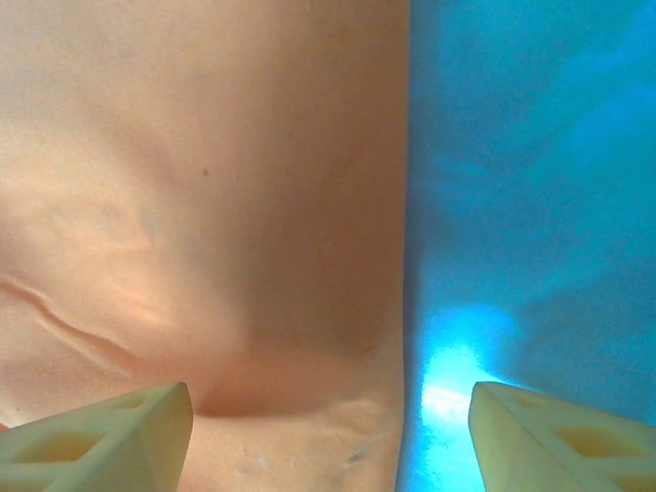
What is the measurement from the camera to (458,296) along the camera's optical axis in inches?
4.06

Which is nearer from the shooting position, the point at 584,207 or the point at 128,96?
the point at 584,207

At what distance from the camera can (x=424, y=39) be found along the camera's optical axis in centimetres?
9.5

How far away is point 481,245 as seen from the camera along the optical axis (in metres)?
0.098

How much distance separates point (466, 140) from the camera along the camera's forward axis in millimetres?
95

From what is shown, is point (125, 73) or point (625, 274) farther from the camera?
point (125, 73)

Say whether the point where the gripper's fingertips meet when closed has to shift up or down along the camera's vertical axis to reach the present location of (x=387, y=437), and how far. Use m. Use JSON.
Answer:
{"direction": "down", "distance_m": 0.019}

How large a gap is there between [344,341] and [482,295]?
38 mm

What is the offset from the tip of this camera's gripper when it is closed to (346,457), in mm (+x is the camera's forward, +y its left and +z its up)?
(23, -5, -25)

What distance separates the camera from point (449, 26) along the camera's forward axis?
0.092 m

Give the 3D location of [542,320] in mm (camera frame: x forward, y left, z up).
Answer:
(95, -51, -17)

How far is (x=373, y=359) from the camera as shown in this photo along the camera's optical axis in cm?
11.4

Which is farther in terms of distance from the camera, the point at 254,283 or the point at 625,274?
the point at 254,283

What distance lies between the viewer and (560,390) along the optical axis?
0.314 ft

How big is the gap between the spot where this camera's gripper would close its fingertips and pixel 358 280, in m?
0.033

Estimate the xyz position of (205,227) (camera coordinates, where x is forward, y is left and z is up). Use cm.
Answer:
(10.9, 3.3, 0.6)

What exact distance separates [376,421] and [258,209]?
69 millimetres

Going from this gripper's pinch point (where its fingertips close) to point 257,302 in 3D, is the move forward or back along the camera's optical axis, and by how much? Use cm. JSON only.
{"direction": "forward", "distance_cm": 1.8}

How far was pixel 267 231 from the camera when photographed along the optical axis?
108mm

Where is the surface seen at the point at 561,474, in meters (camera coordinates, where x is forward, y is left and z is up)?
(0.059, -0.035, -0.033)

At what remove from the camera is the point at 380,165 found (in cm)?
10.5

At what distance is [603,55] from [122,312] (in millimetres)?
135

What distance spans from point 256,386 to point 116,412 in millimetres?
46

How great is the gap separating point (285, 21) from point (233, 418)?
4.22 inches

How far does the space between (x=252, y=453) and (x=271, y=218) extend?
0.069m
